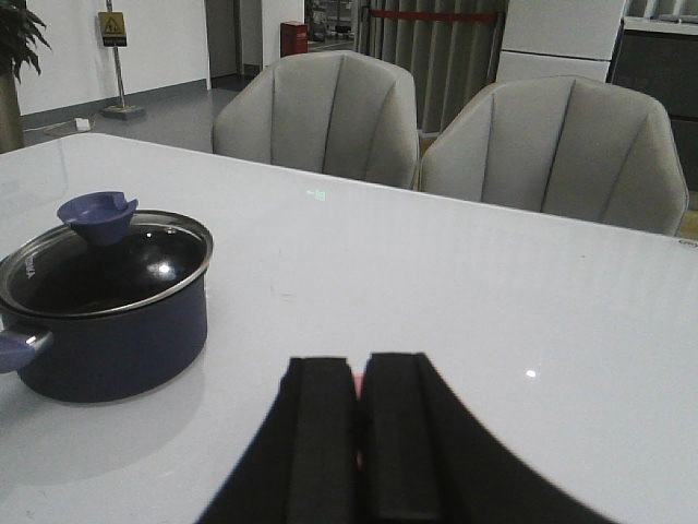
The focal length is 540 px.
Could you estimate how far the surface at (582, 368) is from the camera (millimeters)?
Along the camera's viewing axis, the surface at (582, 368) is 509 mm out.
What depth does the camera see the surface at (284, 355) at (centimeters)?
The camera is separated from the surface at (284, 355) by 50.2 cm.
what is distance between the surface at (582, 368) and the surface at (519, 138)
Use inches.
A straight line from the surface at (582, 368) to the surface at (519, 138) would be 27.4 in long.
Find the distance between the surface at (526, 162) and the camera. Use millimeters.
In camera coordinates, the surface at (526, 162) has a depth of 1108 mm.
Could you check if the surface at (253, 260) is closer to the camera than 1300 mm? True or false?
True.
